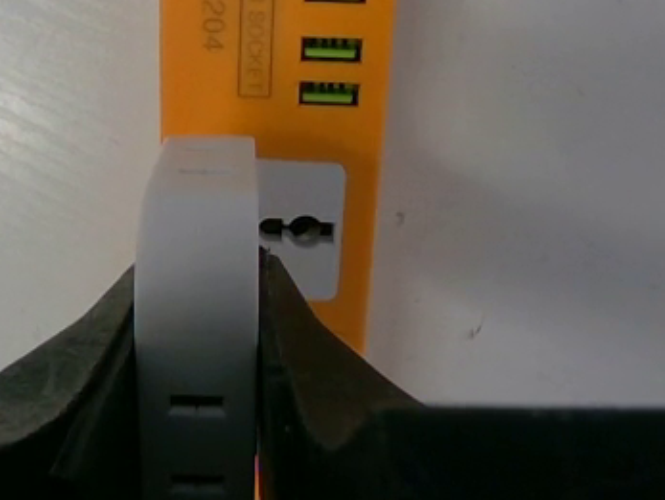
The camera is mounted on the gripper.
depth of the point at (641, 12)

7.3 inches

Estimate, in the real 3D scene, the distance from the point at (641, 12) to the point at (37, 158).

6.1 inches

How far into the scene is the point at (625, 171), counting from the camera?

7.9 inches

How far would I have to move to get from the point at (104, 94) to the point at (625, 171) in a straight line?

5.3 inches

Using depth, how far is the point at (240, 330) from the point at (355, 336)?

3.3 inches

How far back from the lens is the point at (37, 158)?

7.5 inches

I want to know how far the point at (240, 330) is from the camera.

4.0 inches

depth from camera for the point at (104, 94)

7.2 inches

